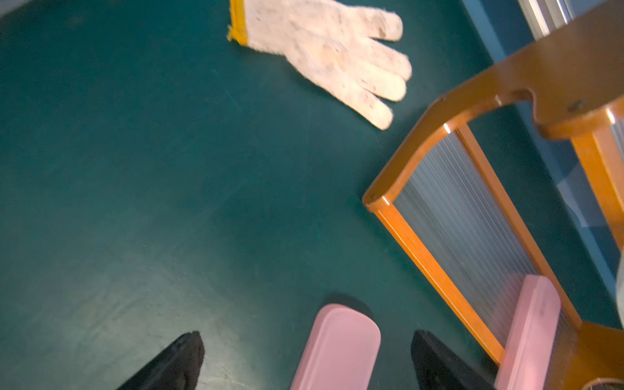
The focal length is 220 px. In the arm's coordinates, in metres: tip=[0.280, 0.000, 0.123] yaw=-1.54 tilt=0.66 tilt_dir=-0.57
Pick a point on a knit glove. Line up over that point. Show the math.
Knit glove: at (337, 57)
Spot straight below the gripper: (258, 280)
Error right in the picture ≈ 0.076 m
Error up in the picture ≈ 0.210 m
Picture right, in the arm's axes = (cos(yaw), sin(yaw)) = (cos(-1.54), sin(-1.54)) = (0.031, -1.000)
Picture up, in the arm's axes = (-sin(yaw), cos(yaw)) = (1.000, 0.031)
Move = error right · picture right + error up · picture up = 0.076 · (0.031, -1.000) + 0.210 · (1.000, 0.031) = (0.212, -0.069) m
Target = tip + move = (0.280, 0.000) + (0.212, -0.069) = (0.492, -0.069) m
Length of the move = √(0.212² + (-0.069)²) = 0.223 m
Lined up already (within 0.02 m)? 0.223 ≥ 0.02, so no
